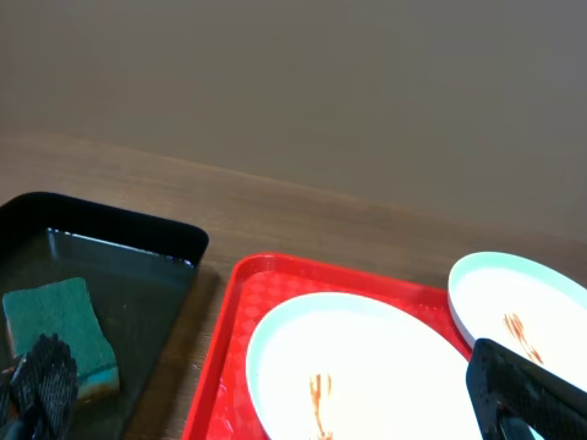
Q: How far back from the lens is the tray @ (235, 330), in centimeters? A rough figure will do. Leave out the unit.
A: 33
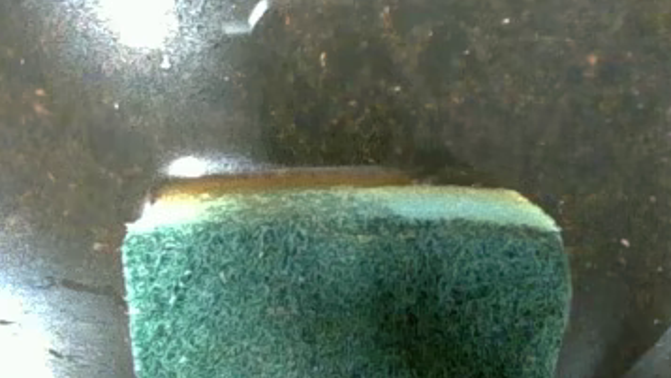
Q: How far back from the lens is the sponge @ (344, 362), in centimeters? A rough figure will do. Leave out the unit.
A: 7
